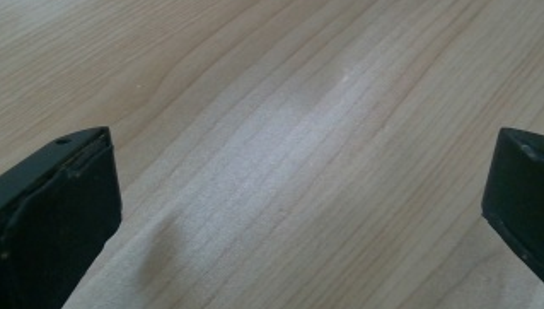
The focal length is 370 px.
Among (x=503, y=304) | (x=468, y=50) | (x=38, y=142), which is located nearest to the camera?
(x=503, y=304)

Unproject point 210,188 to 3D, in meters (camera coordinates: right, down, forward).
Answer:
(-0.020, 0.011, 0.124)

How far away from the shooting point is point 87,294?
0.360ft

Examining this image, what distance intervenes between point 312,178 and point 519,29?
0.116 m

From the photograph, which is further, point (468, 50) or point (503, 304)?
point (468, 50)

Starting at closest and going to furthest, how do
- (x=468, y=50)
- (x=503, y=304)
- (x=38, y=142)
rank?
(x=503, y=304), (x=38, y=142), (x=468, y=50)

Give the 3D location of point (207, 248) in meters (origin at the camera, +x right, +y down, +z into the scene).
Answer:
(-0.020, 0.029, 0.116)

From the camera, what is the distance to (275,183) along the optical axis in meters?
0.125

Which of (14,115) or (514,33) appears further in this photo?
(514,33)

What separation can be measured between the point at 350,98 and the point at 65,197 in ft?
0.333

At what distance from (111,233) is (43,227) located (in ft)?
0.074

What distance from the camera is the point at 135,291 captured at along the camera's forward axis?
110 millimetres

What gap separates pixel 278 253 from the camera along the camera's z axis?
0.378 feet

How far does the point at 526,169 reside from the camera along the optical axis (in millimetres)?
76

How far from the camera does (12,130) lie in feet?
0.433

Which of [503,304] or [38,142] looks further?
[38,142]

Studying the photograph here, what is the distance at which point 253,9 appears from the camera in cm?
15.8

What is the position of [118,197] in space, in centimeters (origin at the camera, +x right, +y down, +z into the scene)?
(-3.7, 1.0, 9.0)

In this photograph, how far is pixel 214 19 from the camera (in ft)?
0.510

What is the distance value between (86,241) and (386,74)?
0.118m

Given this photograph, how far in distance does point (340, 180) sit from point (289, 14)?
77mm

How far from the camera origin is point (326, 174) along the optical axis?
0.126m
